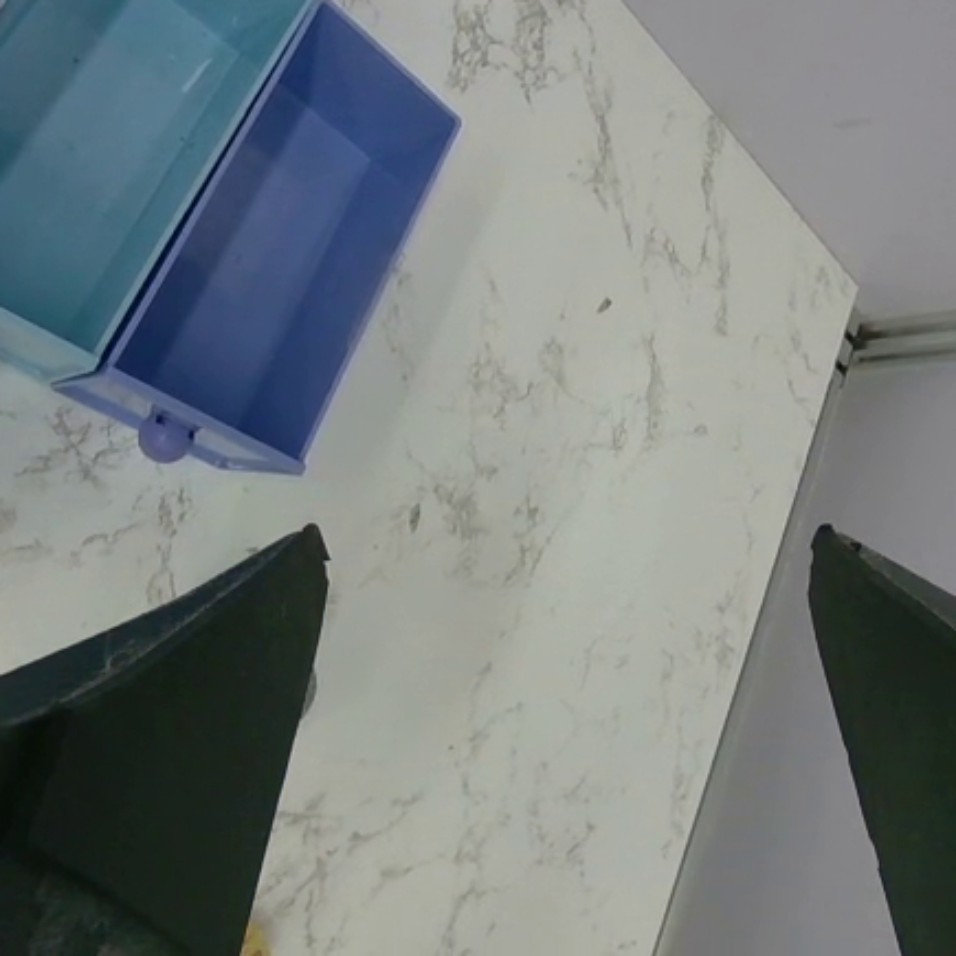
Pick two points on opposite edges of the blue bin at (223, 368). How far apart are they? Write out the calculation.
True size ≈ 18.0 cm
Opposite edges: (160, 457), (414, 82)
Size in the image = √((414 - 160)² + (457 - 82)²) = 453 px
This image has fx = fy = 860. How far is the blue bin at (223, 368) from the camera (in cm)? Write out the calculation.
Depth = focal length · true size / size in the image = 860 · 18.0 / 453 = 34.2 cm
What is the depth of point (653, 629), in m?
0.532
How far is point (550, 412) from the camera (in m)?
0.482
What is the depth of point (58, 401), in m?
0.325
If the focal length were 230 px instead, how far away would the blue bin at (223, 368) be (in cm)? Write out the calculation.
Depth = focal length · true size / size in the image = 230 · 18.0 / 453 = 9.1 cm
